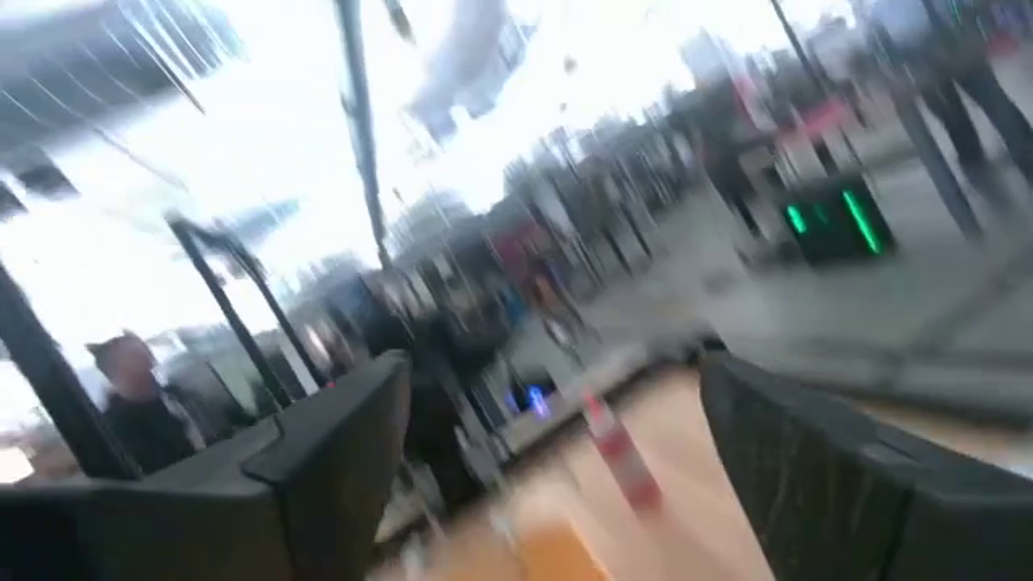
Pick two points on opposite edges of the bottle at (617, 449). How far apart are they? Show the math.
Physical size ≈ 12.3 cm
Opposite edges: (587, 397), (651, 507)
Size in the image = √((651 − 587)² + (507 − 397)²) = 127 px
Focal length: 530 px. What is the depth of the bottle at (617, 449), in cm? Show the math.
Distance = focal length × physical size ÷ size in the image = 530 × 12.3 ÷ 127 = 51.3 cm
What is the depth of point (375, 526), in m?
0.085
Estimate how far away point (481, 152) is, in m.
3.903
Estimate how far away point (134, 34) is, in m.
2.594
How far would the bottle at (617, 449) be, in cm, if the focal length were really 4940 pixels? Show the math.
Distance = focal length × physical size ÷ size in the image = 4940 × 12.3 ÷ 127 = 478.4 cm
